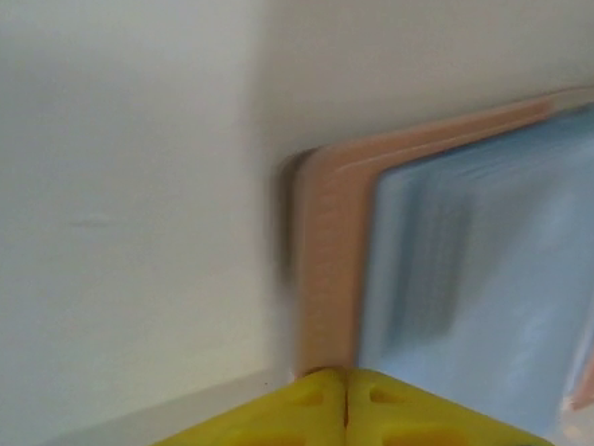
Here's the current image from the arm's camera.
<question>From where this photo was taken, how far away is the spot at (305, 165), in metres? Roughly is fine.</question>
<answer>Its depth is about 0.08 metres.</answer>
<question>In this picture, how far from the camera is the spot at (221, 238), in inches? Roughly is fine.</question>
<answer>That's 3 inches.</answer>
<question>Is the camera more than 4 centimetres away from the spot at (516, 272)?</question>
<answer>yep</answer>
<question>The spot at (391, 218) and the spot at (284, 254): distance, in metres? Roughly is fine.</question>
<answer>It's about 0.02 metres.</answer>
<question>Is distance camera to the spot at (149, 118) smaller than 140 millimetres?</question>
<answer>yep</answer>
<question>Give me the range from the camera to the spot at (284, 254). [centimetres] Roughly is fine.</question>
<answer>Estimated at 8 centimetres.</answer>
